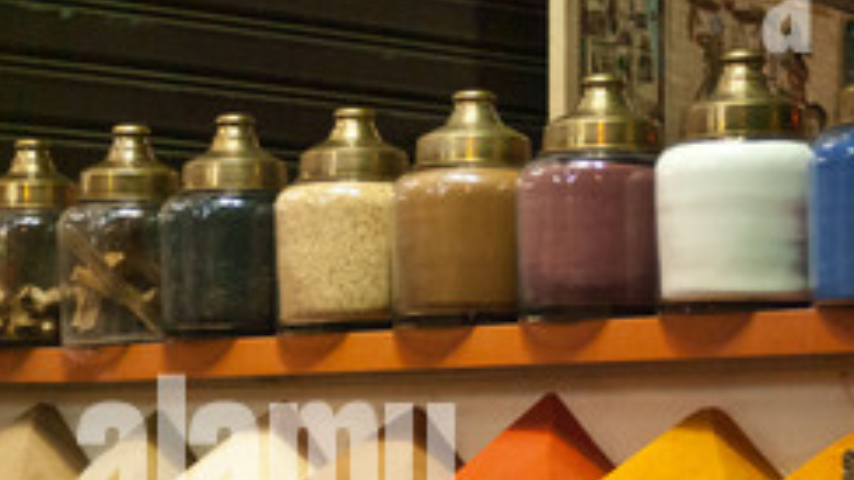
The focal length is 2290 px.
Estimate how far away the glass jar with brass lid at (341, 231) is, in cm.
296.9
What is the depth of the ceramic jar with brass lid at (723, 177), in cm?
255.9
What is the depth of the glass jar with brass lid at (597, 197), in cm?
269.7
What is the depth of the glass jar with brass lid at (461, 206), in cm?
281.8
